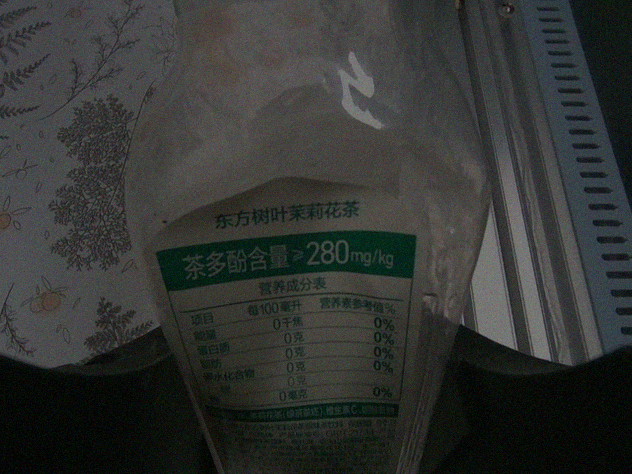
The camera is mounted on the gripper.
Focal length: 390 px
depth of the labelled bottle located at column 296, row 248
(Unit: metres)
0.06 metres
